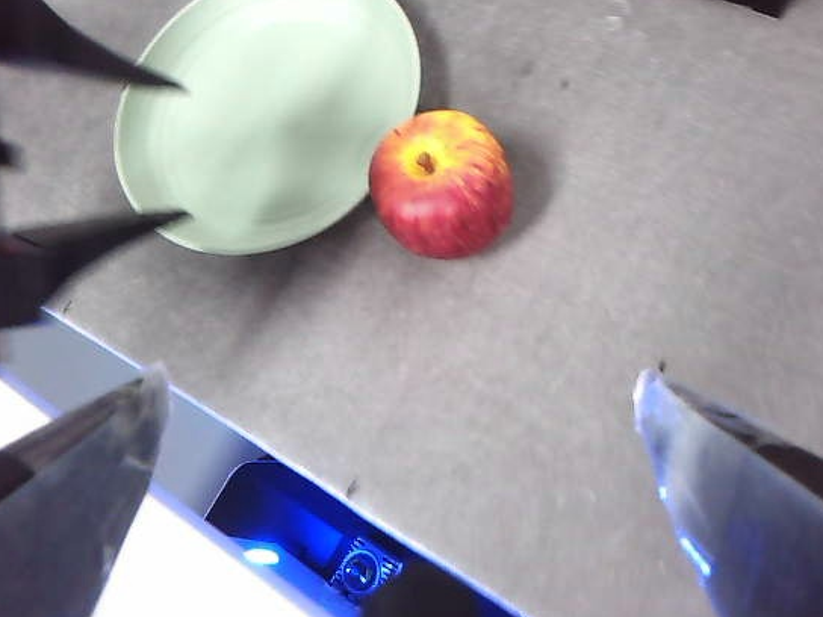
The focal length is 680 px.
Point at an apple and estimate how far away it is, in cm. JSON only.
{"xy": [441, 183], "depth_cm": 31.6}
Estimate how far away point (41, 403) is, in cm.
41.1
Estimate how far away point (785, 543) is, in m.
0.092
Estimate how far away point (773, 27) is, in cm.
36.8
